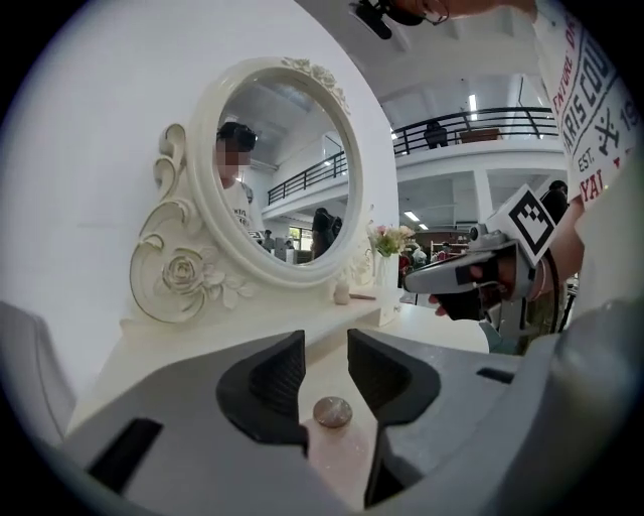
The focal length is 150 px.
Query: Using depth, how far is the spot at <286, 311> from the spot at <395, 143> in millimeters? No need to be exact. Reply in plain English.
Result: That's roughly 4092mm.
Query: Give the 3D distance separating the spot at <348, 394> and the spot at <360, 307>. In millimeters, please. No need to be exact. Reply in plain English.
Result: About 199mm.
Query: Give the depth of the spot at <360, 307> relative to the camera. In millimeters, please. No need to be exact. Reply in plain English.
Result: That's 361mm.
